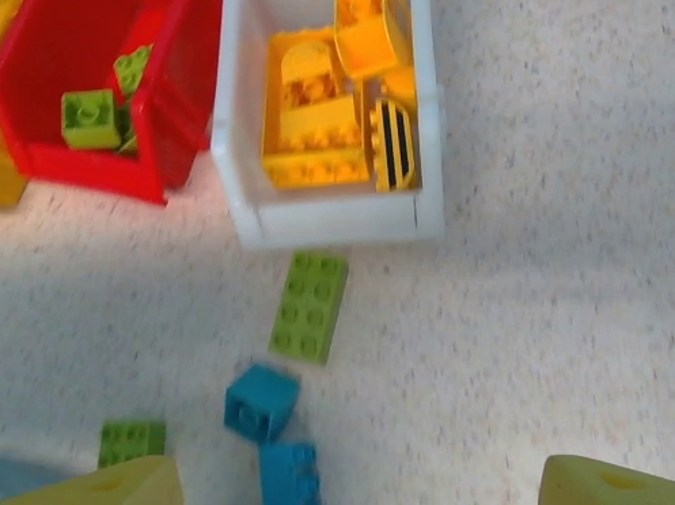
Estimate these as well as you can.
The yellow-orange lego at [371, 7] and the red bin at [94, 7] differ in distance from the gripper's fingertips, and the closer object is the yellow-orange lego.
Which way the red bin at [94, 7] moves to reach the blue brick at [287, 466], left or right in the image: right.
In image terms, the vertical direction the blue brick at [287, 466] must move to reach the yellow-orange lego at [371, 7] is up.
